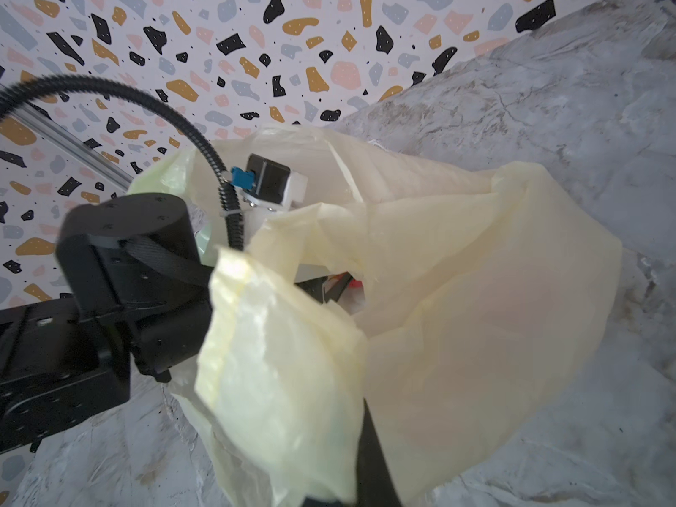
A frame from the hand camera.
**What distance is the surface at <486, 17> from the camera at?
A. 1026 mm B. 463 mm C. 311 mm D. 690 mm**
B. 463 mm

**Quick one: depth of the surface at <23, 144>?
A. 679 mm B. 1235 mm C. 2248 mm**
A. 679 mm

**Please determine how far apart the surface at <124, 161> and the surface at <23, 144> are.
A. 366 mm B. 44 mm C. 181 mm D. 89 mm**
C. 181 mm

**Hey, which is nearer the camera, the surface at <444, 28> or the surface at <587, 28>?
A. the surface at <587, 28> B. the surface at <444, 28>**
A. the surface at <587, 28>

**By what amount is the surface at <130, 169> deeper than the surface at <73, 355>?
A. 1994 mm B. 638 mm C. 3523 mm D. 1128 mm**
B. 638 mm

